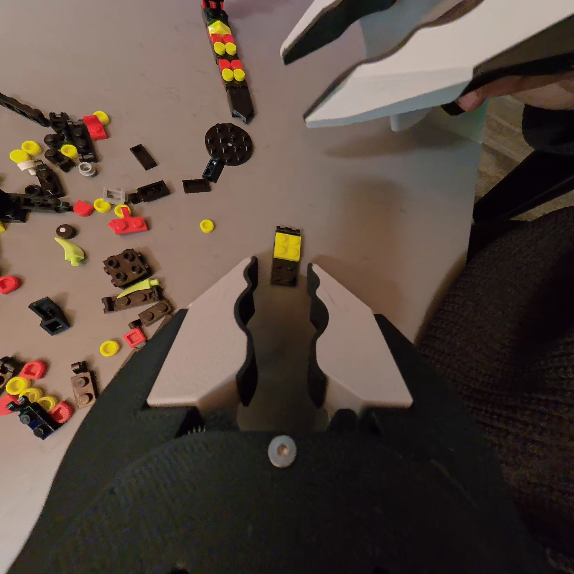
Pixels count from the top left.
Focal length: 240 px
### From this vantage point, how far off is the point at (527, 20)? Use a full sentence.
The z-distance from the camera to the point at (527, 20) is 83 mm.

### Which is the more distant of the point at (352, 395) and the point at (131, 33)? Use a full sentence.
Measured from the camera, the farther of the point at (352, 395) and the point at (131, 33) is the point at (131, 33).

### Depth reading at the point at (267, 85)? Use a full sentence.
The point at (267, 85) appears at a camera distance of 189 mm.

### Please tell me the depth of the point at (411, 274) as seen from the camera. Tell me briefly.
The scene depth at the point at (411, 274) is 178 mm.

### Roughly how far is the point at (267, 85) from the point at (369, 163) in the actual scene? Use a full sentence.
Between the point at (267, 85) and the point at (369, 163), the distance is 101 mm.

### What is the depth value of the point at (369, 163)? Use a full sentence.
From the lens, the point at (369, 163) is about 194 mm away.

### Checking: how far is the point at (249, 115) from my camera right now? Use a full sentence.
The camera is separated from the point at (249, 115) by 175 mm.

